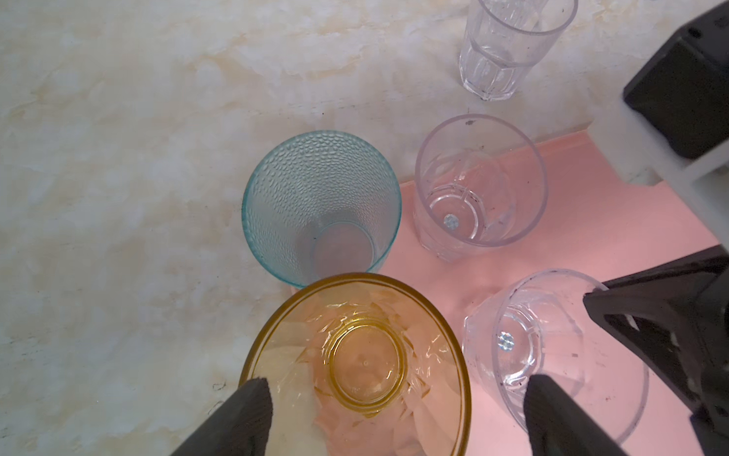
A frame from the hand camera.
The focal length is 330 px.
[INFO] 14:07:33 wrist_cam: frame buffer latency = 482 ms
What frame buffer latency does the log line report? The log line reports a frame buffer latency of 482 ms.
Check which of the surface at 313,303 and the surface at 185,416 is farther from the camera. surface at 185,416
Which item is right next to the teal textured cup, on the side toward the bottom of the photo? The amber glass bowl is right next to the teal cup on that side.
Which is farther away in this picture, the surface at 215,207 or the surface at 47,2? surface at 47,2
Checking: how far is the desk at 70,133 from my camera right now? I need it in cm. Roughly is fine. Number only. 32
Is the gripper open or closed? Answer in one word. Open
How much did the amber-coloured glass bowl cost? The photo can't show what the amber bowl cost.
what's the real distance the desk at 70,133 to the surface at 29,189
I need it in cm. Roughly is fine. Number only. 5
